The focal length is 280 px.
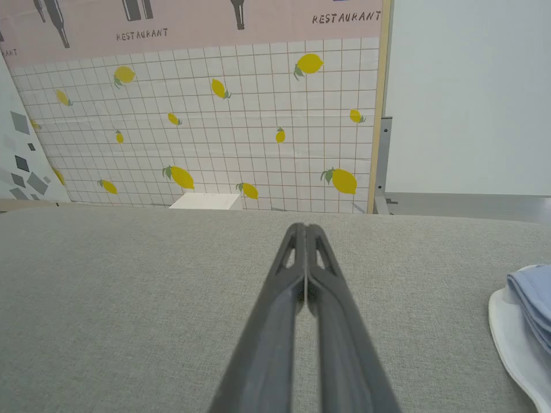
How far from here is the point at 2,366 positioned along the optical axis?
0.260m

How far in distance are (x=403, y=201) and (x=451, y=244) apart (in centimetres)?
77.3

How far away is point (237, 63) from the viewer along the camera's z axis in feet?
2.700

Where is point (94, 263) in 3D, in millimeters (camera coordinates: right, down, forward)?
(-232, 74, 380)

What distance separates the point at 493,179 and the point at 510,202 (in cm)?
12.1

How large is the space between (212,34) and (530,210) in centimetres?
123.0

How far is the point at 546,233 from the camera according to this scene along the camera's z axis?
1.197ft

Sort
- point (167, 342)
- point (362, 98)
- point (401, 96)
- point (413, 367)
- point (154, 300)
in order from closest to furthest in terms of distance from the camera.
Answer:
point (413, 367) < point (167, 342) < point (154, 300) < point (362, 98) < point (401, 96)

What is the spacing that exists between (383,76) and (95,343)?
81.8cm

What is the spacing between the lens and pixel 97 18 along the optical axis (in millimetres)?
852

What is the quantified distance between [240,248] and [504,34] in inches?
37.92

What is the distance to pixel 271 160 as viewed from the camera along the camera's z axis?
0.942m

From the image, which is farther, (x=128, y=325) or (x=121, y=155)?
(x=121, y=155)

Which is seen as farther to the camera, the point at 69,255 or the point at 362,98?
the point at 362,98

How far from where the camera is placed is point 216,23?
78.7 centimetres

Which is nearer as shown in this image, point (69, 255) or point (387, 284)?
point (387, 284)

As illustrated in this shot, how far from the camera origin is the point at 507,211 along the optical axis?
0.986m

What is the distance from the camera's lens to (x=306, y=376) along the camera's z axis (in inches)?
8.66

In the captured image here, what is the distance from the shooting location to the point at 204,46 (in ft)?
2.697

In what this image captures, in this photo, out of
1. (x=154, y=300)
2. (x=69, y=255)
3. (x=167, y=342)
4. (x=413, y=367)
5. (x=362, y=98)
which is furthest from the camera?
(x=362, y=98)

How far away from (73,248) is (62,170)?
99.3 cm

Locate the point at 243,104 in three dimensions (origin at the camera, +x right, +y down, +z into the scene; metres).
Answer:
(-0.096, -0.312, 0.877)

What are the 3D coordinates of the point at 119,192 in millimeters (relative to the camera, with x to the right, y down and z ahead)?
(-627, -56, 1185)
